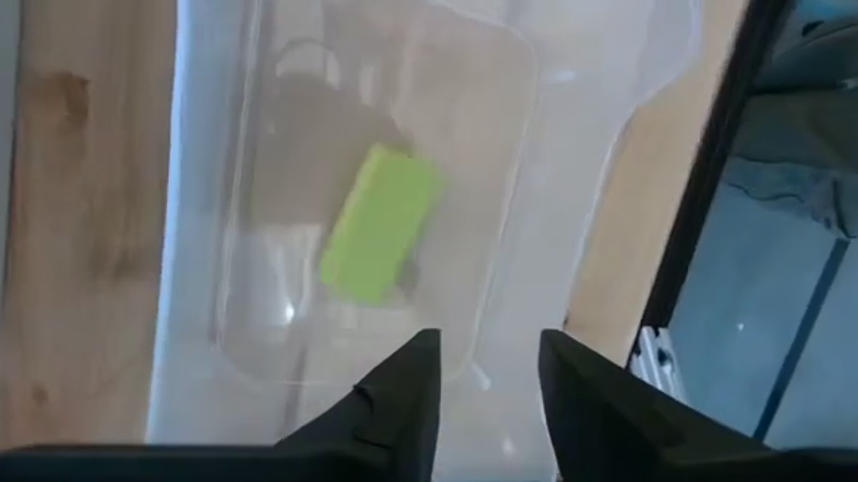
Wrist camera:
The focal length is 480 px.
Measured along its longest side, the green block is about 71 millimetres.
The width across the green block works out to 36 millimetres.
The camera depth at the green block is 208 millimetres.
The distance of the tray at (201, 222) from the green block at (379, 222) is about 70 millimetres.
